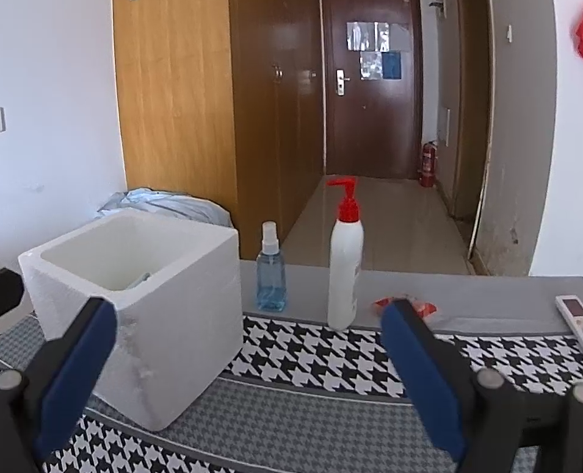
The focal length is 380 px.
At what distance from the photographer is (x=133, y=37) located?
4.513 feet

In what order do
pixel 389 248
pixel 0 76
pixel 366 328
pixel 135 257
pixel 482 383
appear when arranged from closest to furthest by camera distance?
pixel 482 383
pixel 135 257
pixel 366 328
pixel 0 76
pixel 389 248

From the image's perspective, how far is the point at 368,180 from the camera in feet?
12.491

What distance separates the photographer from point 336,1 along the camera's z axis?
3.240m

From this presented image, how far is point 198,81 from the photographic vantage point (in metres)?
1.412

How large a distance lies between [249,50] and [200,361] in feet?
5.019

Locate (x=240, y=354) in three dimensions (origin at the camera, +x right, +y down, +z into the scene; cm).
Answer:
(-5.9, 14.6, 44.2)

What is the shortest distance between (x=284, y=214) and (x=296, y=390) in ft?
6.693

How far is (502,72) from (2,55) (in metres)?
2.198

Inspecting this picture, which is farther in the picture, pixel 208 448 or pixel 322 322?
pixel 322 322

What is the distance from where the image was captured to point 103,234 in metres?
0.405

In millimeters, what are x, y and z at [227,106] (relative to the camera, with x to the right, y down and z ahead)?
(-254, -523, 1432)

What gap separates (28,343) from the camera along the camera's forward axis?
1.357 ft

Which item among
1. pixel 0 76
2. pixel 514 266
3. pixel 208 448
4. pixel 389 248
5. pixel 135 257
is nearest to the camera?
pixel 208 448

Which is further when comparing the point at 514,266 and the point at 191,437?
the point at 514,266

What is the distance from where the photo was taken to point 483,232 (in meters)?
1.990

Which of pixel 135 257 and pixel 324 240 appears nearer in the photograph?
pixel 135 257

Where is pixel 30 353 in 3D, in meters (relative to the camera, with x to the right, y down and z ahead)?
(-0.343, 0.170, 0.396)

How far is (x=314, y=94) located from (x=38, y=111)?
8.421 feet

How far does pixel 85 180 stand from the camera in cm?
139.5

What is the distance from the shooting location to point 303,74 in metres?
2.697

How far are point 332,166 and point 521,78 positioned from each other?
2691mm

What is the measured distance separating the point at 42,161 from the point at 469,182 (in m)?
2.755
